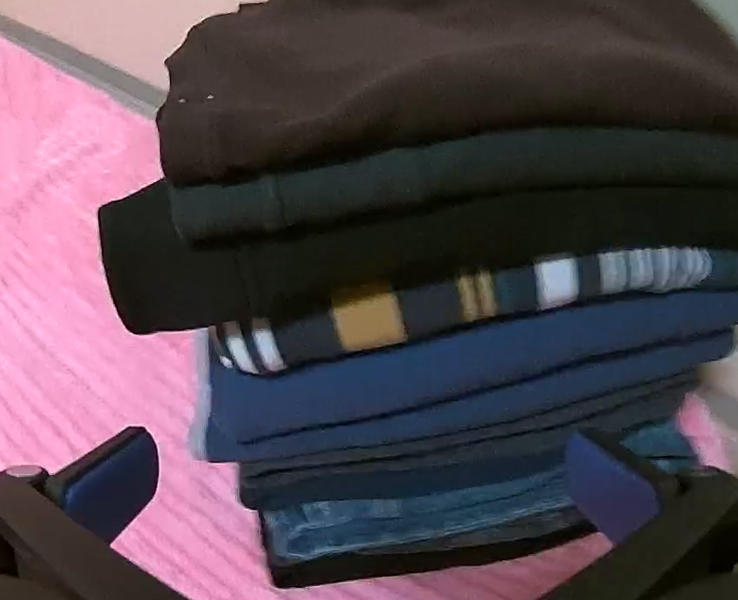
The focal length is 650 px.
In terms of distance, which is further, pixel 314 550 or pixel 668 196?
pixel 314 550

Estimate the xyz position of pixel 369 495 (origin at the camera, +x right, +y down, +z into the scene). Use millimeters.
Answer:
(0, 125, 403)

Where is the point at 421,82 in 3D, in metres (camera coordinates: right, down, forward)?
(0.020, -0.086, 0.244)

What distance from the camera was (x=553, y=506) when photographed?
16.87 inches

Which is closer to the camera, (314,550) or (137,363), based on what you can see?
(314,550)

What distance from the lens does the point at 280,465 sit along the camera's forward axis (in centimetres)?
37.4

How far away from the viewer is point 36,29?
0.971 metres

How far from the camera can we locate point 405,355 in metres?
0.332

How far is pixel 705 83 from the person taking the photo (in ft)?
0.878

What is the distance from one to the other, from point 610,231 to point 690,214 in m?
0.050

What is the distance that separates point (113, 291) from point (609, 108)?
0.235 m

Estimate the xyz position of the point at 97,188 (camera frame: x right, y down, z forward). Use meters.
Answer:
(-0.337, -0.139, 0.746)

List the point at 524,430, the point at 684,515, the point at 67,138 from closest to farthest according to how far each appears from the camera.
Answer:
1. the point at 684,515
2. the point at 524,430
3. the point at 67,138

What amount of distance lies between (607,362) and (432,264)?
0.424 feet

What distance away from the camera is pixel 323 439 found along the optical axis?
0.362 metres

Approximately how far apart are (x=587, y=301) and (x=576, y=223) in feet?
0.175

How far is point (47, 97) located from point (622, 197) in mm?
909

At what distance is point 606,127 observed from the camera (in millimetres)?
266

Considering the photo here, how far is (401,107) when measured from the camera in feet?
0.802

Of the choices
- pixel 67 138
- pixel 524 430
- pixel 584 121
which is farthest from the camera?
pixel 67 138

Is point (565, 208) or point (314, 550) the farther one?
point (314, 550)

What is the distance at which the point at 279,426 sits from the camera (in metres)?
0.351

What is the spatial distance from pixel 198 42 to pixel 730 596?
297 millimetres
